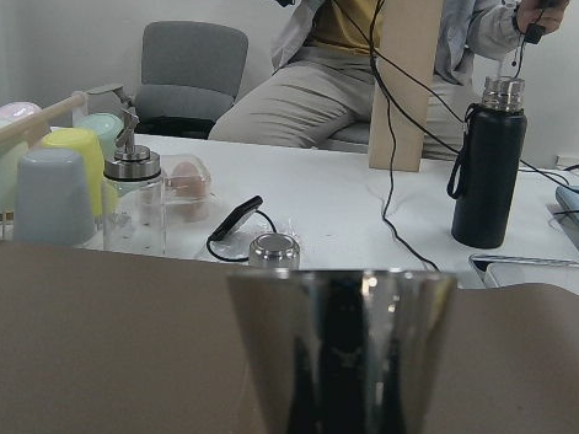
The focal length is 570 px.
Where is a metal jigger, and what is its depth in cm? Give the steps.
Position in the image: (344, 343)
Edge pixels: (249, 363), (434, 367)
Span in pixels = sqrt((434 - 249)^2 + (367 - 363)^2) = 185 px
True span: about 4.5 cm
Distance from the camera = focal length * true span / span in pixels = 570 * 4.5 / 185 = 13.9 cm
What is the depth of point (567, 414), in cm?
33.4
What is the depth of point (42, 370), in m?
0.344
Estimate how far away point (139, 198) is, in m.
0.525
